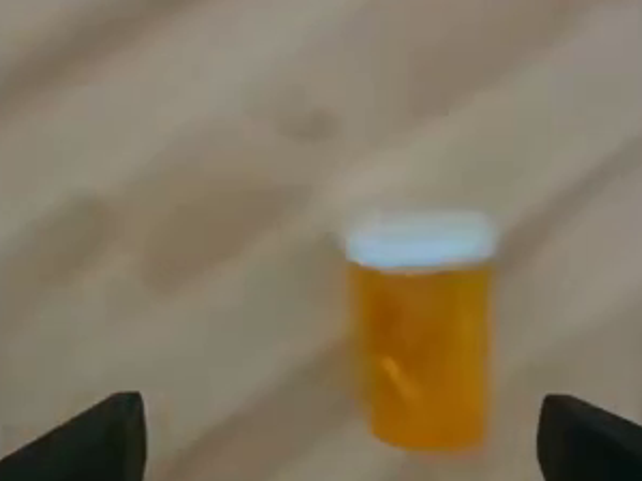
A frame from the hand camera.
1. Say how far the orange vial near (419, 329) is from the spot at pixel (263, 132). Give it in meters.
roughly 0.081 meters
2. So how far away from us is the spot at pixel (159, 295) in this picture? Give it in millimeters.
Roughly 218 millimeters.
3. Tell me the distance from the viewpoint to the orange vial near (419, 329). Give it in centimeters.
The camera is 22.8 centimeters from the orange vial near (419, 329).
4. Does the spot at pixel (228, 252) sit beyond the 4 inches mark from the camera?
Yes
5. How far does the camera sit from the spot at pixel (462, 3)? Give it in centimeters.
It's 22.4 centimeters away.
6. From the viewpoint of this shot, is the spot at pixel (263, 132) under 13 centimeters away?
No
